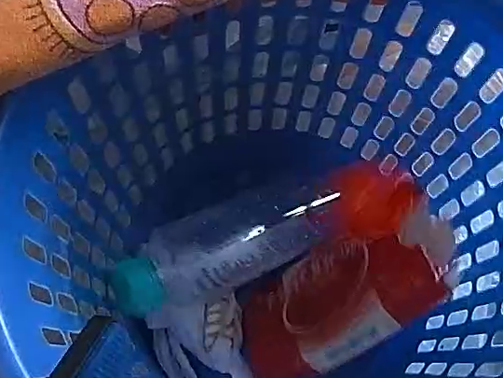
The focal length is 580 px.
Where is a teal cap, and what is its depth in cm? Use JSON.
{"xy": [136, 287], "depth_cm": 31.9}
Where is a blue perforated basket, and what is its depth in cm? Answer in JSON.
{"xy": [401, 56], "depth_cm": 29.8}
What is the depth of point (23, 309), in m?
0.180
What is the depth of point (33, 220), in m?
0.212
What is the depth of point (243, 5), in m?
0.269
